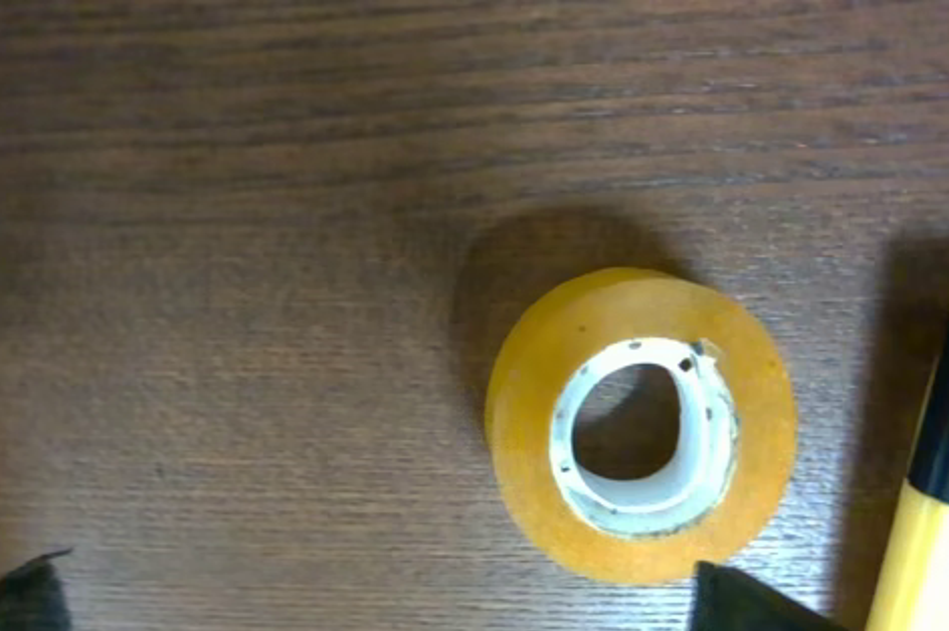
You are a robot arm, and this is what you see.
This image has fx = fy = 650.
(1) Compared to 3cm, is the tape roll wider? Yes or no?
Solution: Yes
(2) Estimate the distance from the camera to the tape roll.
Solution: Around 12.1cm
